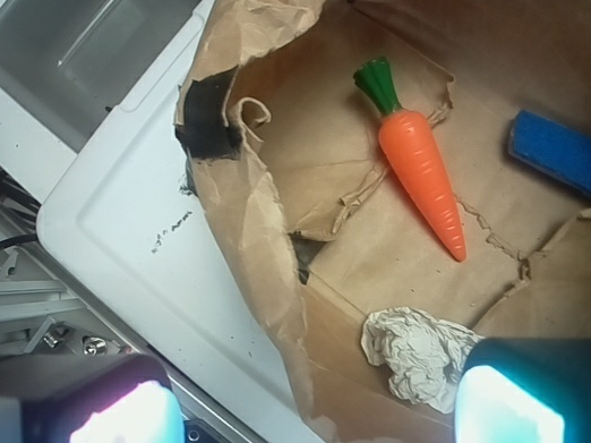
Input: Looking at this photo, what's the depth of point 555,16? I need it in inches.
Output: 7.2 in from the camera.
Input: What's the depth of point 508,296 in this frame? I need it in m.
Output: Point 508,296 sits about 0.216 m away.
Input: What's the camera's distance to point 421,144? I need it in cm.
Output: The depth is 20.5 cm.
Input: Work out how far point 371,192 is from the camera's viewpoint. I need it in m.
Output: Estimated at 0.230 m.
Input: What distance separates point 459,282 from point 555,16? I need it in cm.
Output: About 15.2 cm.
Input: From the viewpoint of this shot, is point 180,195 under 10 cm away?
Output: No
